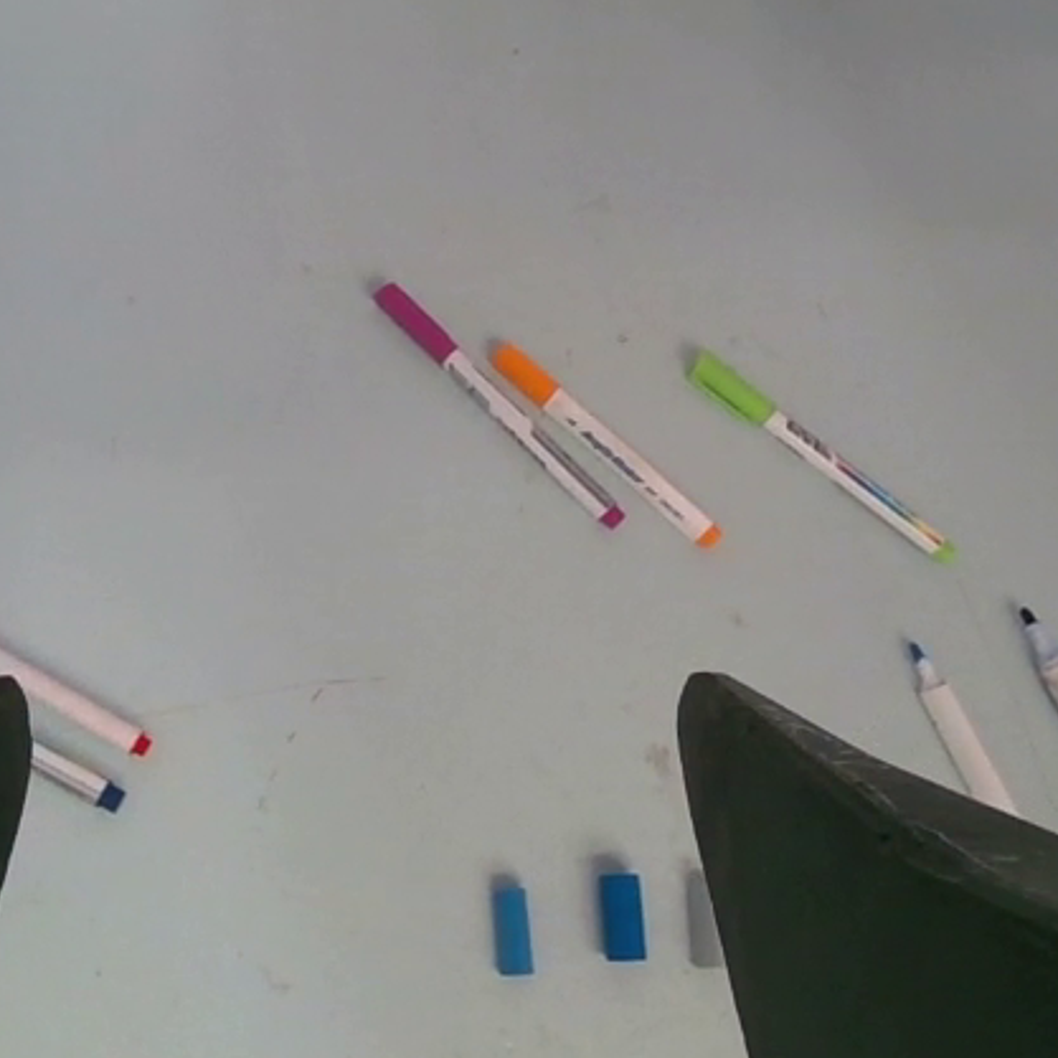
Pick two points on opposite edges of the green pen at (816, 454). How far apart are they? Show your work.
Physical size ~ 14.1 cm
Opposite edges: (695, 363), (953, 556)
Apparent size = sqrt((953 - 695)**2 + (556 - 363)**2) = 322 px
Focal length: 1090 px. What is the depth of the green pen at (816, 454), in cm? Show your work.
Distance = focal length * physical size / apparent size = 1090 * 14.1 / 322 = 47.7 cm
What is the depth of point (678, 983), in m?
0.405
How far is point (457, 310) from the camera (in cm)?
47.9
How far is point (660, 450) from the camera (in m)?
0.475
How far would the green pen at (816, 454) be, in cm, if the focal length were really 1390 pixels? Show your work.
Distance = focal length * physical size / apparent size = 1390 * 14.1 / 322 = 60.9 cm
